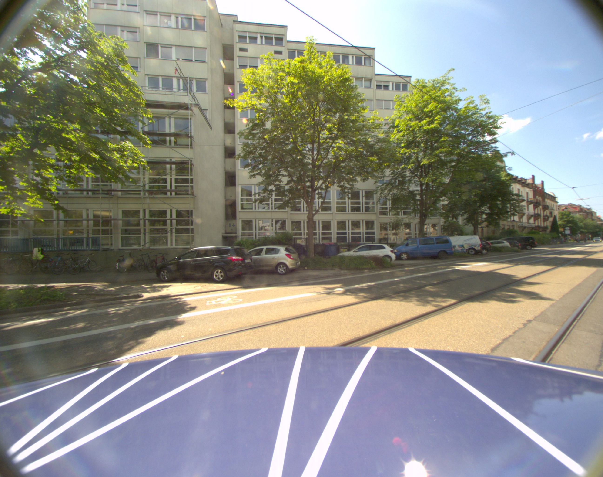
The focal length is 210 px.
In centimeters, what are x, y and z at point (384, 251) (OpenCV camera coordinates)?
(542, 70, 1406)

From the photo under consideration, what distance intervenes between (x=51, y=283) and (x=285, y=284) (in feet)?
35.6

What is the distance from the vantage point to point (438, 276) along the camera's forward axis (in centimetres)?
980

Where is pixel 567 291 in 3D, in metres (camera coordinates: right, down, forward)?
(8.13, 1.57, 6.51)

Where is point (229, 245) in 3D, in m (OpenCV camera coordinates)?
(-8.10, 0.52, 23.45)

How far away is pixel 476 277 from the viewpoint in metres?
9.22

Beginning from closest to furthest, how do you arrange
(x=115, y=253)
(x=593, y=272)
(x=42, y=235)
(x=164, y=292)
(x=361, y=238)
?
(x=164, y=292) → (x=593, y=272) → (x=115, y=253) → (x=42, y=235) → (x=361, y=238)

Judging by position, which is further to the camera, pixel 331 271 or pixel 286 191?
pixel 286 191

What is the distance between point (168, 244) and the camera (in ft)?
50.7

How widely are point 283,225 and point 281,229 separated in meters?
0.56

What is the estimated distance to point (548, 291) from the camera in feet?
21.9

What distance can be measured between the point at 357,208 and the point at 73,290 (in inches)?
1128

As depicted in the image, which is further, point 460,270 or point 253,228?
point 253,228

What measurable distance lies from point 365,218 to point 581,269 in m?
16.9

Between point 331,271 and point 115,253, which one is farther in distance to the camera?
point 115,253

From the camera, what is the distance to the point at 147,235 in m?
15.3

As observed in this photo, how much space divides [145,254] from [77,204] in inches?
244

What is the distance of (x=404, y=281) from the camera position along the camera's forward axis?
29.2 ft

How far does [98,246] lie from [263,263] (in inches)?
464

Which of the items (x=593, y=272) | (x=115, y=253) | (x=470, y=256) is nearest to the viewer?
(x=593, y=272)

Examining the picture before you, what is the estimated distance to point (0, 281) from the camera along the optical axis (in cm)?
1008

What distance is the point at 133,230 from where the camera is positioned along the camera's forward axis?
15162 mm

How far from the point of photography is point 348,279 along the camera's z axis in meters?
9.69
